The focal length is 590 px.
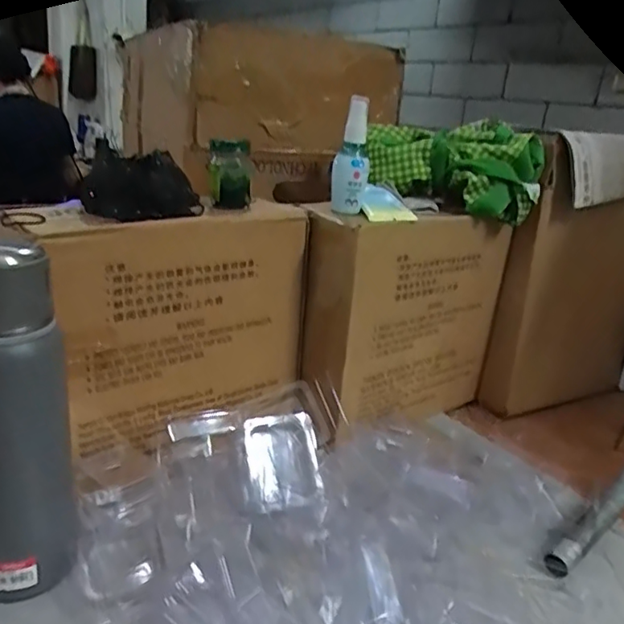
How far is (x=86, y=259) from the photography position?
0.485 metres

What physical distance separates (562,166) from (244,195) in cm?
40.2

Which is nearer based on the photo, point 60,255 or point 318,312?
point 60,255

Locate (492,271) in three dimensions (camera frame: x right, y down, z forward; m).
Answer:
(0.234, -0.053, 0.766)

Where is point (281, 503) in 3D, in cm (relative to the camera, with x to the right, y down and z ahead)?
(-3.0, 18.7, 57.4)

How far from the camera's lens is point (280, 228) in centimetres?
61.9

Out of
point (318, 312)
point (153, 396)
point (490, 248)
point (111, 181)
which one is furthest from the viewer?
point (490, 248)

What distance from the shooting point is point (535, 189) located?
711 mm

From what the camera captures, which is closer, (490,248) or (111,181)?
(111,181)

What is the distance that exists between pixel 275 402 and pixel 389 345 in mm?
148

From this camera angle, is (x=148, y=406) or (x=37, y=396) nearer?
(x=37, y=396)

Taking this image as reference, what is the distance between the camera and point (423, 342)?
28.80 inches

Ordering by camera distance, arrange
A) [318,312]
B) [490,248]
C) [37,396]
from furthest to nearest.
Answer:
[490,248] → [318,312] → [37,396]

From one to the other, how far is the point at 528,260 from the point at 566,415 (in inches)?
10.02

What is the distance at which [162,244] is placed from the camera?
0.534 m

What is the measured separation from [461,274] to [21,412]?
19.91 inches

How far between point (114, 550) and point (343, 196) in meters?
0.412

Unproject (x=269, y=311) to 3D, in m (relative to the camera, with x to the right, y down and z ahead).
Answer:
(-0.046, 0.000, 0.648)

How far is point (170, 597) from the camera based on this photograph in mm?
441

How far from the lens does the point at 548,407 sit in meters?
0.870

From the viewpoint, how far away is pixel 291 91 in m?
0.806

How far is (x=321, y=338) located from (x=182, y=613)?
0.318 m

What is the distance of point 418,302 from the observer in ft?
2.280
